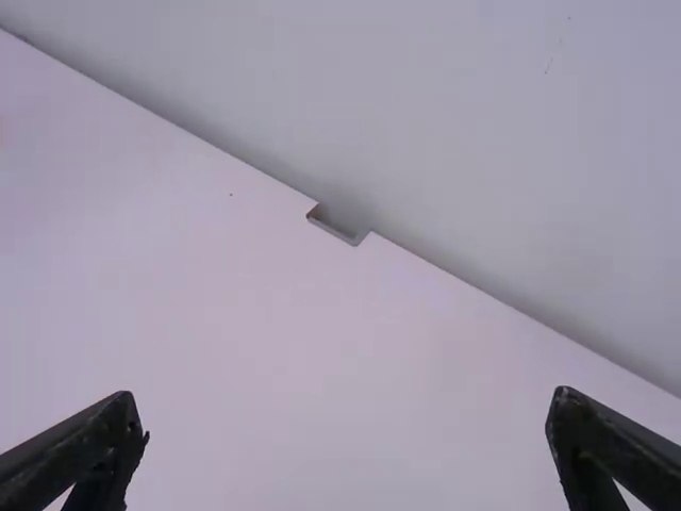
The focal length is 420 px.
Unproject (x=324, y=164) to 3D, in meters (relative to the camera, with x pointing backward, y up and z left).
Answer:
(-0.451, 0.103, 0.019)

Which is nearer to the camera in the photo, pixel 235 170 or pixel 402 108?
pixel 402 108

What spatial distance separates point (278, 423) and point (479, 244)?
24.7 centimetres

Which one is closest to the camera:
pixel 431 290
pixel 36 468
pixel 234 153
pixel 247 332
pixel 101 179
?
pixel 36 468

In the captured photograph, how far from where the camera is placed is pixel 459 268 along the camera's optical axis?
0.435m

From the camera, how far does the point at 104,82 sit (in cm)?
57.8

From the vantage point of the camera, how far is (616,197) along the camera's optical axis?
314 millimetres

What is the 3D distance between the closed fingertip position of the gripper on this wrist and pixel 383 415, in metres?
0.233

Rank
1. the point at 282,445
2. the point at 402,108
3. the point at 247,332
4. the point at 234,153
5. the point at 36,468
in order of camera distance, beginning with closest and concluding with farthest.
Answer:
the point at 36,468
the point at 282,445
the point at 247,332
the point at 402,108
the point at 234,153

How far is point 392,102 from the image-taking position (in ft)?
1.204

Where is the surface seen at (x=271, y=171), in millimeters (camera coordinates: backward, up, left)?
(-500, 106, 84)

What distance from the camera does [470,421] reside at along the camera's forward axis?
1.046 ft

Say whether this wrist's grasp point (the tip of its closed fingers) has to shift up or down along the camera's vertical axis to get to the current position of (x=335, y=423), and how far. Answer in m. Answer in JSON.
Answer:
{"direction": "down", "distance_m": 0.083}

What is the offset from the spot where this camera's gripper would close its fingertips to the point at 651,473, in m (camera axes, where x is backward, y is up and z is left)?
(0.031, 0.002, -0.047)

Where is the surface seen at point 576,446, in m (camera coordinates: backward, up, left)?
(-0.083, -0.037, -0.047)

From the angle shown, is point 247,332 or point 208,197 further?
point 208,197

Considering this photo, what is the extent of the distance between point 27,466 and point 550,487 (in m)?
0.331

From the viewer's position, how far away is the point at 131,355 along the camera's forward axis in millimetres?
313

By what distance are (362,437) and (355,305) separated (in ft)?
0.377

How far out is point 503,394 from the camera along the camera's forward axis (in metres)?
0.338

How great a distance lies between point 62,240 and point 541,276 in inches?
17.29

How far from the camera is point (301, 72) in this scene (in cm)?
39.9

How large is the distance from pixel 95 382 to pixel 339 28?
33.8 centimetres

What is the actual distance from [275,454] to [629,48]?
1.145 ft

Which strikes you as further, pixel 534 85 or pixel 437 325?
pixel 437 325

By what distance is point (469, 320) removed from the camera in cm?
38.2

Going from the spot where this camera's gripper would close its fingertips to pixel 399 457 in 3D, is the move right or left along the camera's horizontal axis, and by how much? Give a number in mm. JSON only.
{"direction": "right", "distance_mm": 40}
